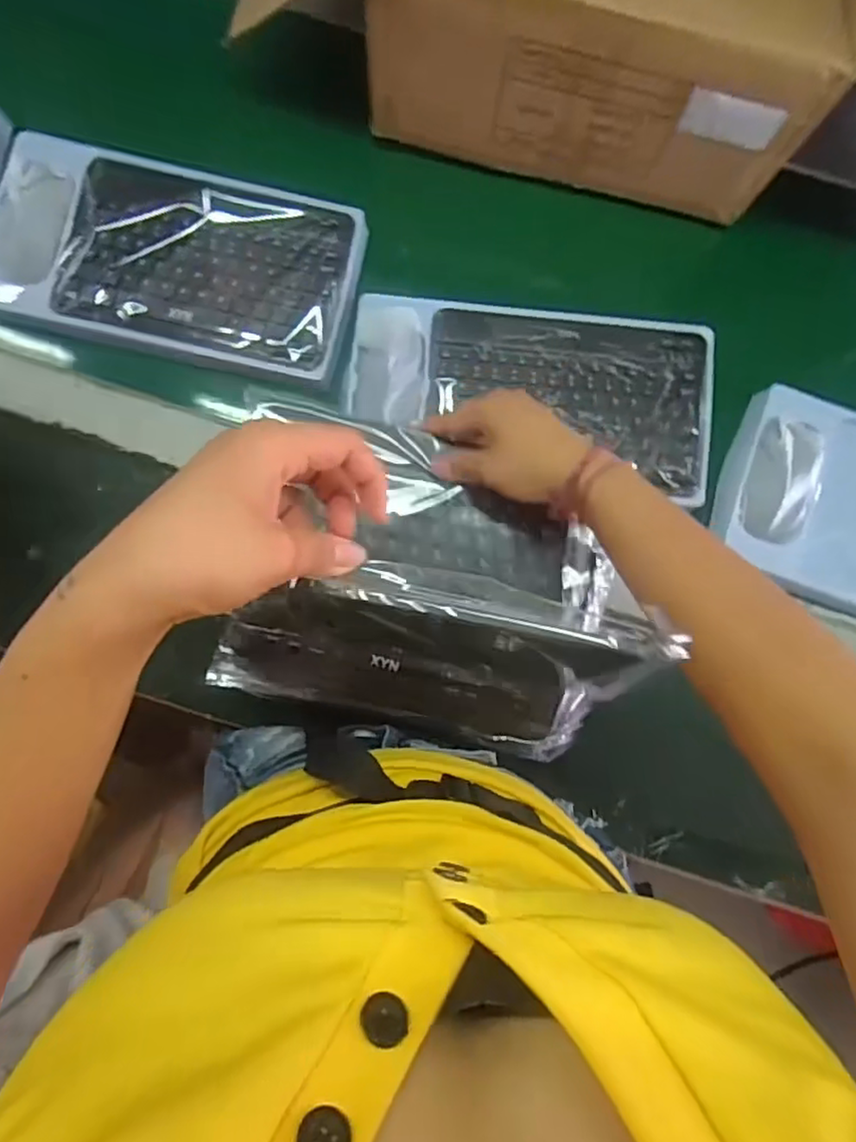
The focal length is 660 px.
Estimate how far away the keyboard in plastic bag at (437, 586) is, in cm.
48.3
